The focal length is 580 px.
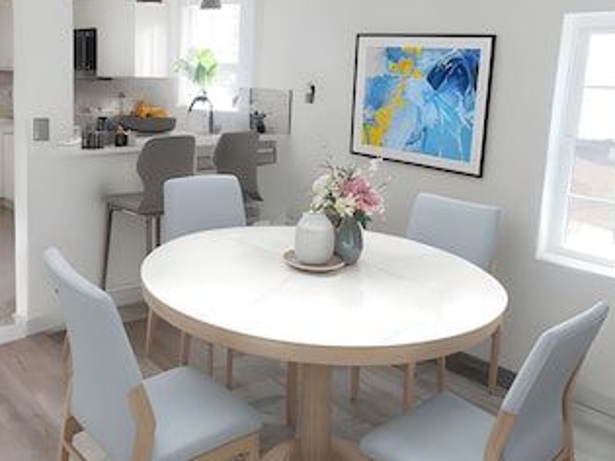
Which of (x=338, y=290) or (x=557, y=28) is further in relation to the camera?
(x=557, y=28)

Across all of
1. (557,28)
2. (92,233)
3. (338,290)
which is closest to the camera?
(338,290)

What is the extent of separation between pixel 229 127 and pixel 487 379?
102 inches

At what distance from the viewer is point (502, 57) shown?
2893mm

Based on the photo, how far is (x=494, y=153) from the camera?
3.01 metres

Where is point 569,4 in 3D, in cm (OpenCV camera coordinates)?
(125, -108, 261)

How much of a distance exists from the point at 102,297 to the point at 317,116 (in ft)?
8.83

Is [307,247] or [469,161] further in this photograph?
[469,161]

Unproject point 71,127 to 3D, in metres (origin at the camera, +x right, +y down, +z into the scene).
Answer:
(-1.36, -0.61, 3.35)

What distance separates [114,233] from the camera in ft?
12.2

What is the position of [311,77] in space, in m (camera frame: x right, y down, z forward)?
(0.03, -1.07, 3.92)

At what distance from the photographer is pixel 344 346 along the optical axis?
1.65 meters

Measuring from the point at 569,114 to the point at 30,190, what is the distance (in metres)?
2.90

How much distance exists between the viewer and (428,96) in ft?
10.6

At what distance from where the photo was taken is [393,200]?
11.8 feet

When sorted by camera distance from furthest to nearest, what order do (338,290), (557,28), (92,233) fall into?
(92,233) → (557,28) → (338,290)

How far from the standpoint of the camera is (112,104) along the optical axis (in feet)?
19.3

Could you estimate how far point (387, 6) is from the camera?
11.0 ft

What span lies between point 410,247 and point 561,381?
41.4 inches

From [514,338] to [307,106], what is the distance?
202 cm

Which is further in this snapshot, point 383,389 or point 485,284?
point 383,389

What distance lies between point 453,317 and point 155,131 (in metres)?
2.89

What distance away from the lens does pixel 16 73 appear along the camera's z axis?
3.09 meters
